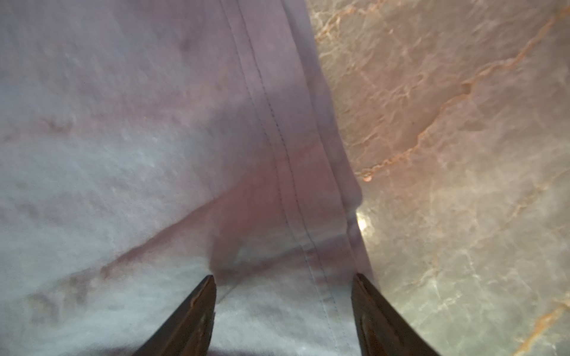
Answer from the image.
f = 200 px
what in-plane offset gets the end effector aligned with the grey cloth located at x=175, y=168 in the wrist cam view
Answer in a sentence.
In the wrist camera view, aligning the jaws with the grey cloth takes a move of 4.8 centimetres left and 4.8 centimetres up.
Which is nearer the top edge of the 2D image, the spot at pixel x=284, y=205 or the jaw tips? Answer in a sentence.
The spot at pixel x=284, y=205 is closer to the top edge than the jaw tips.
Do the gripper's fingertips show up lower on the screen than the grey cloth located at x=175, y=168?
Yes.
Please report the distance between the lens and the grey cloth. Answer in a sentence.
The distance from the camera to the grey cloth is 9.2 centimetres.
